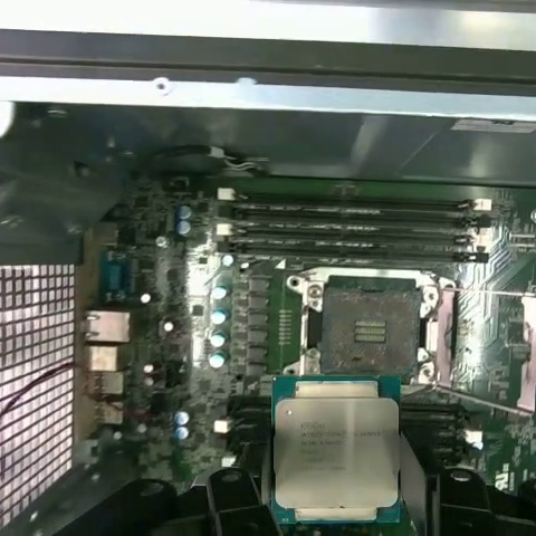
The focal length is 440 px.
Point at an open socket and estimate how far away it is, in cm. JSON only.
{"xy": [362, 326], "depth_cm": 27.2}
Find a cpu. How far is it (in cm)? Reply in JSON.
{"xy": [336, 450], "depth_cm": 15.3}
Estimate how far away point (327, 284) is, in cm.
27.2
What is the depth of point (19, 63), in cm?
12.0
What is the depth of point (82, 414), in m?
0.247
